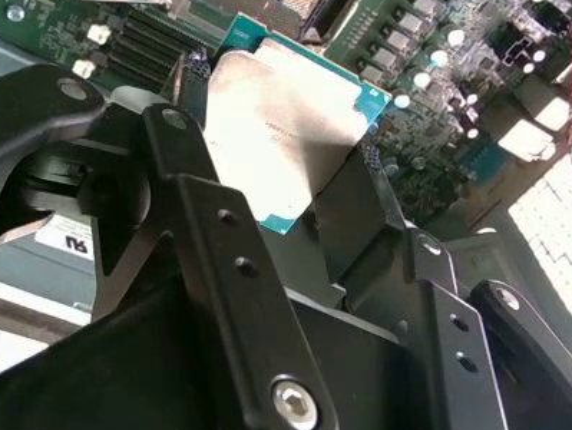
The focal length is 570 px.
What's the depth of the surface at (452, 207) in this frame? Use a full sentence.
The depth of the surface at (452, 207) is 0.332 m.
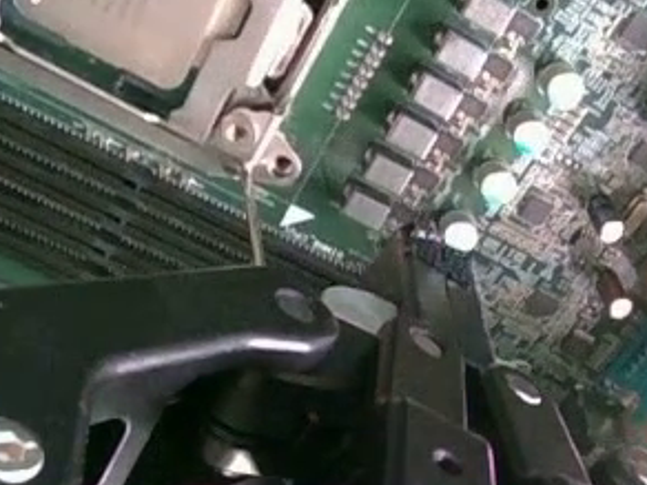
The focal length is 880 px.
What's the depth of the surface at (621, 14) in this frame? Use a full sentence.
The depth of the surface at (621, 14) is 0.192 m.
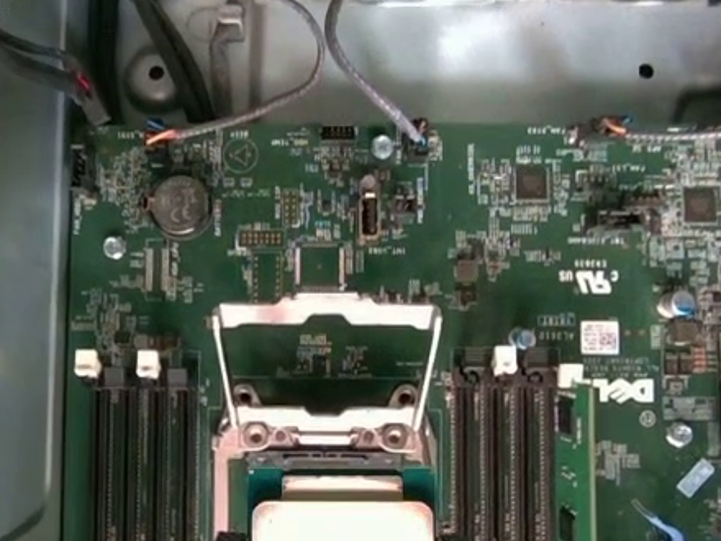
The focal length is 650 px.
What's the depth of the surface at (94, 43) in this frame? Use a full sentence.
The depth of the surface at (94, 43) is 0.240 m.
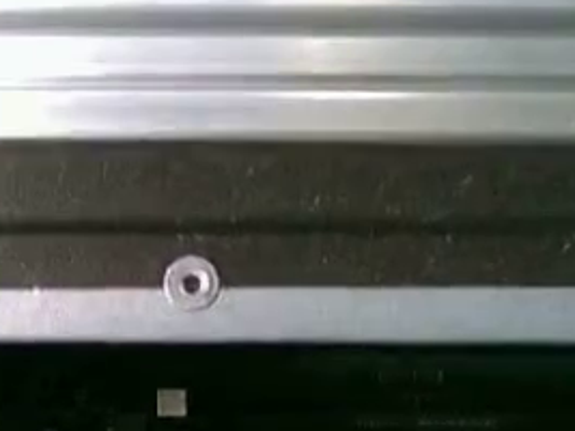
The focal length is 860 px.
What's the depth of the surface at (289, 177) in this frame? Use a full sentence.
The depth of the surface at (289, 177) is 0.079 m.
